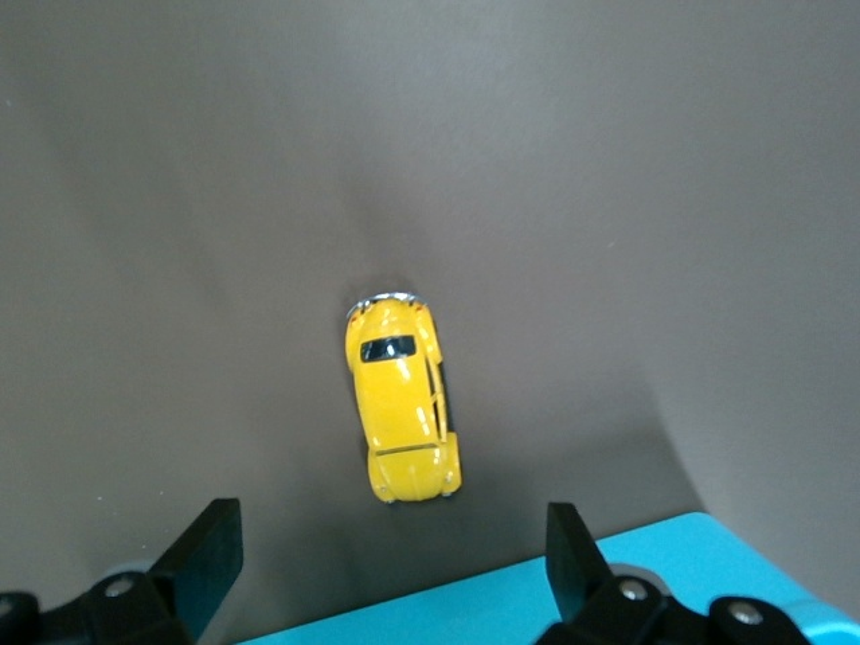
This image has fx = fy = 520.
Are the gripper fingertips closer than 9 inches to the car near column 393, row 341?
Yes

